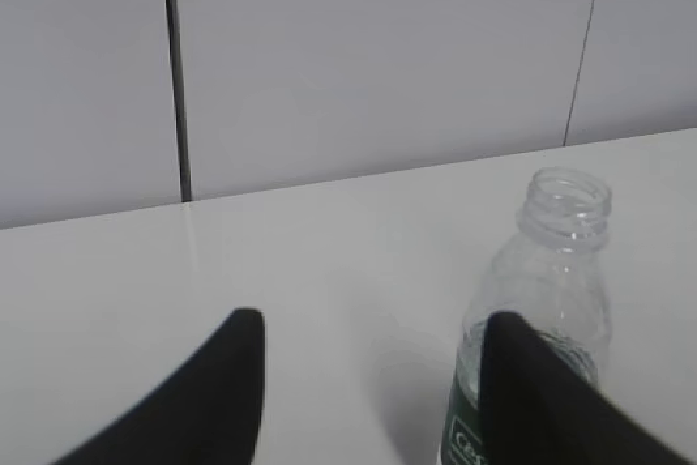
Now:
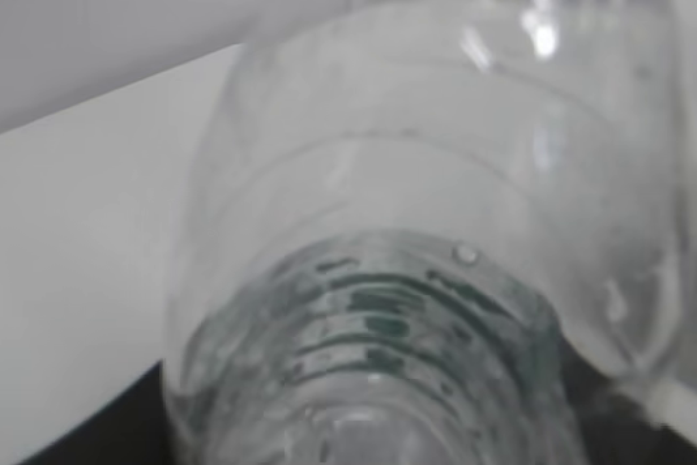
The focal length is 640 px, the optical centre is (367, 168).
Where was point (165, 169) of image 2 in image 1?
[422, 226]
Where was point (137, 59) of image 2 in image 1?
[413, 155]
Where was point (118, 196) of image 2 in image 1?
[392, 234]
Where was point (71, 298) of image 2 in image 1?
[363, 281]
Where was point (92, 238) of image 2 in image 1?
[376, 253]
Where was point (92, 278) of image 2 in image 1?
[375, 274]
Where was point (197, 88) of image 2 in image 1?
[449, 182]
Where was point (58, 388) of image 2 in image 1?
[354, 322]
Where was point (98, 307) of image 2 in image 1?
[378, 290]
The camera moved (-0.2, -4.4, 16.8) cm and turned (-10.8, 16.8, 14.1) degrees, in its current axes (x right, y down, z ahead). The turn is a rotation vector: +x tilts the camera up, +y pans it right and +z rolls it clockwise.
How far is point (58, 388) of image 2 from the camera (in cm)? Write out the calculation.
Match in image 1: (354, 322)
Lens distortion: small
Corrected for the turn = (354, 322) rotated by (10.8, -16.8, -14.1) degrees = (189, 225)
Disparity in y = 225 - 388 = -163 px
Pixels from centre = 225 - 168 = 57 px
Depth = (focal length × move down - pixels from centre × move ahead) / disparity = (640 × (-4.4) - 57 × 16.8) / (-163) = (-2816 - 957.6) / (-163) = -3773.6 / (-163) = 23.2 cm
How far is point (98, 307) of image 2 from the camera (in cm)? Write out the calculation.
Match in image 1: (378, 290)
Lens distortion: small
Corrected for the turn = (378, 290) rotated by (10.8, -16.8, -14.1) degrees = (204, 187)
Disparity in y = 187 - 307 = -120 px
Pixels from centre = 187 - 168 = 19 px
Depth = (focal length × move down - pixels from centre × move ahead) / disparity = (640 × (-4.4) - 19 × 16.8) / (-120) = (-2816 - 319.2) / (-120) = -3135.2 / (-120) = 26.1 cm
